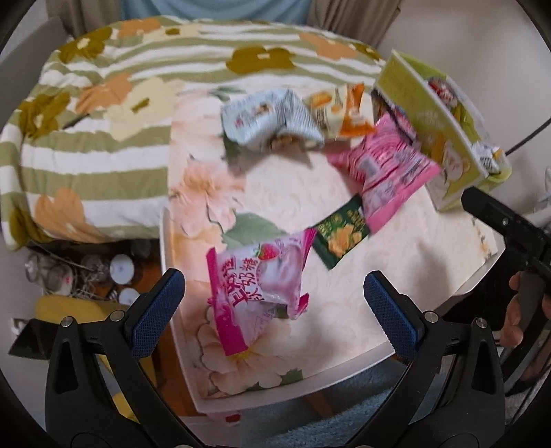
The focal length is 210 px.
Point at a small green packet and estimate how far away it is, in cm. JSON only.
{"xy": [343, 229], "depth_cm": 23.8}
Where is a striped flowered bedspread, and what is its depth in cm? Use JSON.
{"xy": [123, 80], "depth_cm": 52.3}
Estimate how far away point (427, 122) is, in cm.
26.9
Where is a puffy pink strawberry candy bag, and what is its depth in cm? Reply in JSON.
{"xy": [255, 280], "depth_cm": 16.4}
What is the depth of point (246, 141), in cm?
20.0
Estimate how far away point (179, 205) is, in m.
0.217
